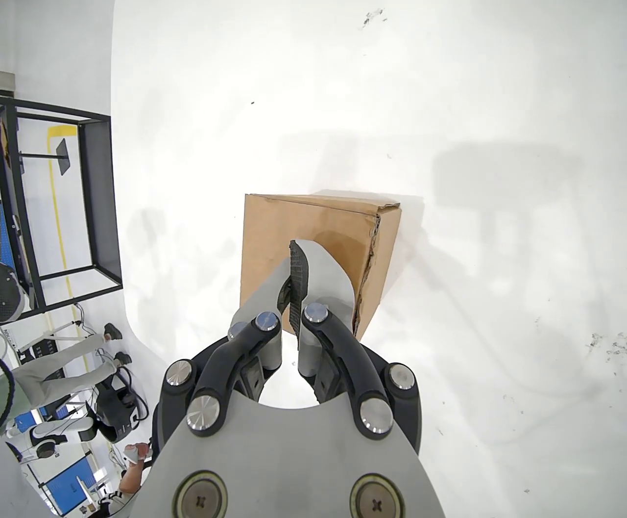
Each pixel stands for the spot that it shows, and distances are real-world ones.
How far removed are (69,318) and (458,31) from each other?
4.353 m

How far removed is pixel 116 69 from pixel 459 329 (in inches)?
20.37

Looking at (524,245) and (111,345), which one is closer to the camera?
(524,245)

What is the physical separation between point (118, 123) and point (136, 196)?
0.111 metres

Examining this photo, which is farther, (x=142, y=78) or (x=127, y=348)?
(x=127, y=348)

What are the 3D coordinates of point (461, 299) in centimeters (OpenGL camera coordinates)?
(11.3, -3.6, -16.1)

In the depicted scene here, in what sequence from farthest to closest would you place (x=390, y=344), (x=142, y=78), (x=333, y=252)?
1. (x=142, y=78)
2. (x=390, y=344)
3. (x=333, y=252)

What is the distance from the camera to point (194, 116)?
256 mm

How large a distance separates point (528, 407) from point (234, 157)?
32.3 centimetres

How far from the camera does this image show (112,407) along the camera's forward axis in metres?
2.208

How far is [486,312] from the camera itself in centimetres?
15.4

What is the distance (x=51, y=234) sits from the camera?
2.638 metres

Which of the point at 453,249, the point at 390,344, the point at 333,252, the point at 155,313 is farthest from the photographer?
the point at 155,313

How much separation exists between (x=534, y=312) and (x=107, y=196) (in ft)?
4.495

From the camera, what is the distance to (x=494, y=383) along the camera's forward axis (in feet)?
0.523

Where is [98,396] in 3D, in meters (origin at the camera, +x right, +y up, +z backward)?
(-1.998, -1.449, -2.189)

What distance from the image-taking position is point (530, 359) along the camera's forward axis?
145 mm

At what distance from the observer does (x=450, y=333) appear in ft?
0.554

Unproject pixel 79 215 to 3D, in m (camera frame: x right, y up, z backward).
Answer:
(-2.078, 0.315, -2.119)

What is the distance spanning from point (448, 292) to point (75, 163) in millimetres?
2791

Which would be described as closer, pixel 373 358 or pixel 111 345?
pixel 373 358

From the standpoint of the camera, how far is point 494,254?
0.478 ft

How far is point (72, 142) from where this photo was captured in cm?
187.5
